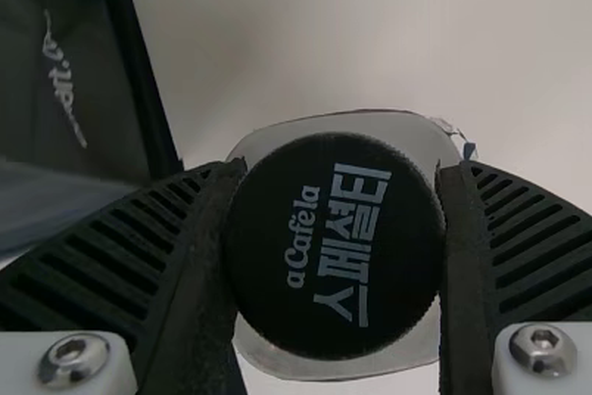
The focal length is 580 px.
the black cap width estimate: 0.035 meters.
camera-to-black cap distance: 0.092 meters.
